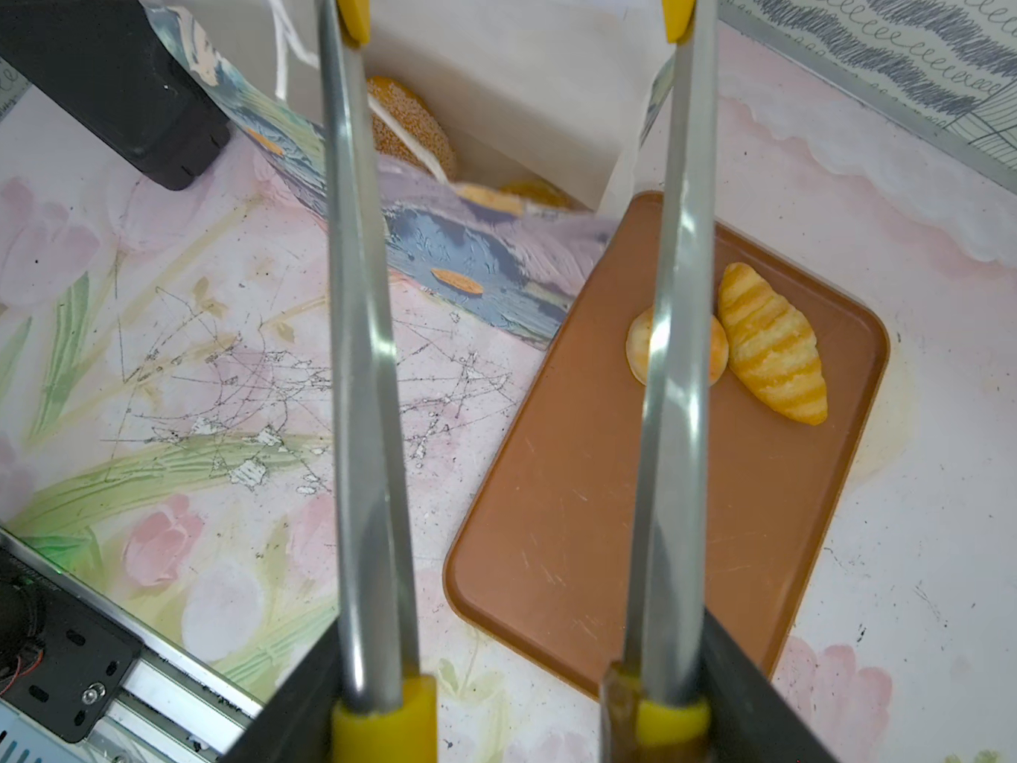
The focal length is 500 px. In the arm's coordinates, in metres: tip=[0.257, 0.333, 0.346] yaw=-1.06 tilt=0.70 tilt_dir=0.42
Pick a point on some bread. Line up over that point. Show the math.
Bread: pixel (767, 327)
Where the gripper would land: (486, 512)
Offset right in the picture ≈ 0.223 m
Offset up in the picture ≈ 0.139 m
Picture right, in the arm's axes = (cos(yaw), sin(yaw)) = (cos(-1.06), sin(-1.06)) = (0.489, -0.872)
Picture up, in the arm's axes = (-sin(yaw), cos(yaw)) = (0.872, 0.489)
Move = offset right × picture right + offset up × picture up = 0.223 × (0.489, -0.872) + 0.139 × (0.872, 0.489) = (0.230, -0.126) m
Target = tip + move = (0.257, 0.333) + (0.230, -0.126) = (0.487, 0.207) m
Length of the move = √(0.230² + (-0.126)²) = 0.262 m
Already lined up (within 0.02 m)? 0.262 ≥ 0.02, so no
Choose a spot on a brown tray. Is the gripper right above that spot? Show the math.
Brown tray: pixel (534, 575)
Where the gripper would land: (486, 512)
Offset right in the picture ≈ 0.039 m
Offset up in the picture ≈ -0.046 m
Picture right, in the arm's axes = (cos(yaw), sin(yaw)) = (cos(-1.06), sin(-1.06)) = (0.489, -0.872)
Picture up, in the arm's axes = (-sin(yaw), cos(yaw)) = (0.872, 0.489)
Move = offset right × picture right + offset up × picture up = 0.039 × (0.489, -0.872) + (-0.046) × (0.872, 0.489) = (-0.021, -0.057) m
Target = tip + move = (0.257, 0.333) + (-0.021, -0.057) = (0.236, 0.276) m
Length of the move = √((-0.021)² + (-0.057)²) = 0.061 m
Lined up (within 0.02 m)? 0.061 ≥ 0.02, so no
